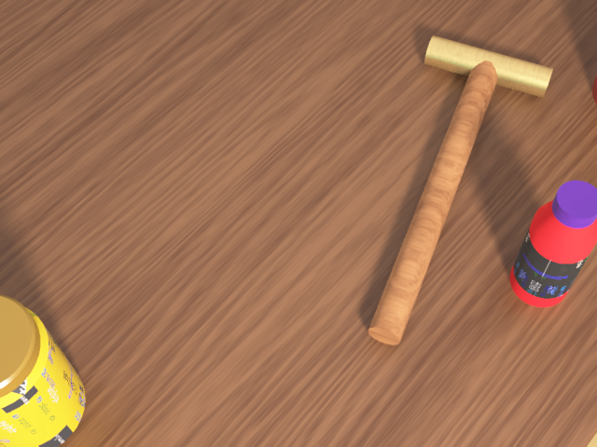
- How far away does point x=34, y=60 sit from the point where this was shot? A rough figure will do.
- 78 centimeters
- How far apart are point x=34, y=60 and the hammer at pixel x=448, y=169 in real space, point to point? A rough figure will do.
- 40 centimeters
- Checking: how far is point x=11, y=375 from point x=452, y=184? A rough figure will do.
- 37 centimeters
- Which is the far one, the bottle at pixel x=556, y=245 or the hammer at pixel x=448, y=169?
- the hammer
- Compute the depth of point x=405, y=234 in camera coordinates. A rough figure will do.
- 67 centimeters
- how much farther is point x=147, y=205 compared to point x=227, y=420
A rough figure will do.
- 10 centimeters
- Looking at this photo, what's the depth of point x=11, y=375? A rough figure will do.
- 49 centimeters
